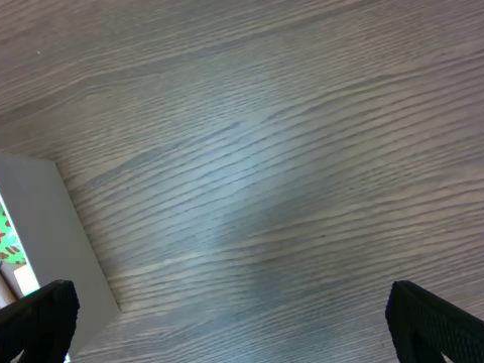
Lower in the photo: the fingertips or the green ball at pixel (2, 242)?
the fingertips
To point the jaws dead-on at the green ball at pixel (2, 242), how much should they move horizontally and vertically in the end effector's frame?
left 20.8 centimeters, down 10.5 centimeters
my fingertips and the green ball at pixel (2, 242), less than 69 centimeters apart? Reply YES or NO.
YES
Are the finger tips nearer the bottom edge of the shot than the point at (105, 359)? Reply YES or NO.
NO
